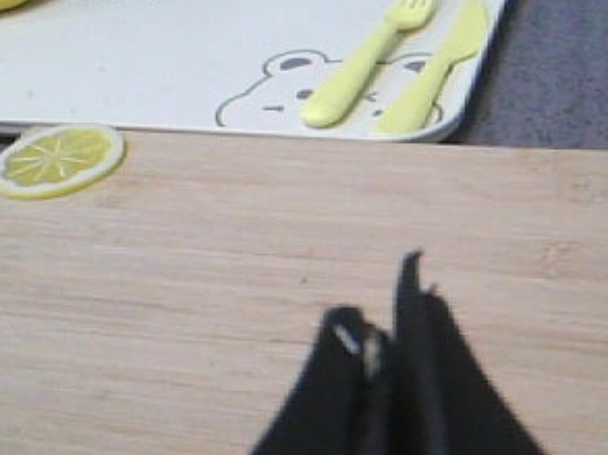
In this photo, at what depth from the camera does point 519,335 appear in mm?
322

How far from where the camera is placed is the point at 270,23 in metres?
0.599

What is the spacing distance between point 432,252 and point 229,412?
3.71 inches

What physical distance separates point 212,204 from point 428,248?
3.77 inches

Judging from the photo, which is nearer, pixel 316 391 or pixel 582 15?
pixel 316 391

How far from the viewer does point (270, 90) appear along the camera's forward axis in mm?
523

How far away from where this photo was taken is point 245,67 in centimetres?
55.5

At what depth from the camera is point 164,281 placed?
0.377m

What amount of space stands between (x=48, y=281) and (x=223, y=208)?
2.75 inches

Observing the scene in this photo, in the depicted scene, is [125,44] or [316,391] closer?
[316,391]

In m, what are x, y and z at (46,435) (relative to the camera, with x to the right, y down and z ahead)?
(-0.077, 0.061, 0.324)

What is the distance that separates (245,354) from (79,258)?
0.094 m

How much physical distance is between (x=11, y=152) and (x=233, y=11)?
20.3 cm

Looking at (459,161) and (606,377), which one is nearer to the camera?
(606,377)

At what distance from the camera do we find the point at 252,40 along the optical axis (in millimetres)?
583

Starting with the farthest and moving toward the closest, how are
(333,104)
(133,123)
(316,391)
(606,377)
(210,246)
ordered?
(133,123) → (333,104) → (210,246) → (606,377) → (316,391)

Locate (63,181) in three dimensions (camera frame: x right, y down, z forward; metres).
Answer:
(-0.102, -0.020, 0.442)

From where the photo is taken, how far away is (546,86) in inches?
19.35

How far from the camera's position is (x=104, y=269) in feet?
1.280

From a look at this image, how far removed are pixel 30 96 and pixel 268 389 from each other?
30.8 cm

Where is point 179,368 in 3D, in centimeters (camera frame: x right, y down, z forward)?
(-3.9, 4.4, 33.7)

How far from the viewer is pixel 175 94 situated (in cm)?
53.9

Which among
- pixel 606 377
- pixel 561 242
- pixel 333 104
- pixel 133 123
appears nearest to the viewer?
pixel 606 377
